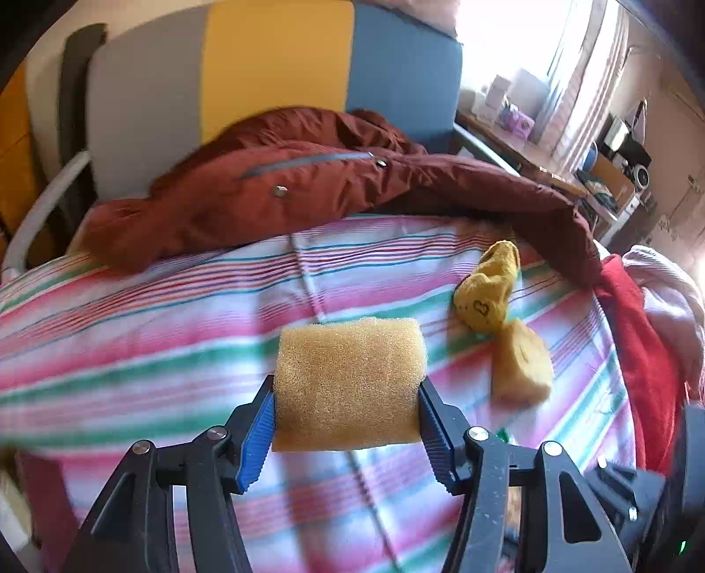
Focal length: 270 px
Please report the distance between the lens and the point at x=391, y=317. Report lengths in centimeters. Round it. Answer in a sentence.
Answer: From the lens, the point at x=391, y=317 is about 21 centimeters away.
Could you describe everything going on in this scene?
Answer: A black two-fingered gripper with blue inner pads is holding a tan, sponge-like block above a striped sheet. A reddish-brown jacket lies across the back, and a yellow cloth item with a heart on it rests near another tan block on the right. Behind them are a padded panel in grey, yellow and blue, and a cluttered desk by a bright window.
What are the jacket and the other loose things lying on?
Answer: A striped sheet on a bed
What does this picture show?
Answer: A robot-style gripper holds a tan, spongy block over a bed with a colourful striped sheet, where a jacket and a few small items are lying.
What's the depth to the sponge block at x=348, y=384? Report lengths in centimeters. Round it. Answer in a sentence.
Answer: Relative to the camera, the sponge block at x=348, y=384 sits at a depth of 11 centimeters.
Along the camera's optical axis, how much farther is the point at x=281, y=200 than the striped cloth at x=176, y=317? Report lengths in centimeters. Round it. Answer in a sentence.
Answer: The depth offset of the point at x=281, y=200 relative to the striped cloth at x=176, y=317 is 3 centimeters.
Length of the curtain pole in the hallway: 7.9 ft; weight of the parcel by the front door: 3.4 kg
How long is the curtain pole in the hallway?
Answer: The curtain pole in the hallway is 7.9 ft long.
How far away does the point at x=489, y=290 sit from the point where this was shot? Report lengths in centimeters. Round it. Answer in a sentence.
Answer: The distance from the camera to the point at x=489, y=290 is 19 centimeters.
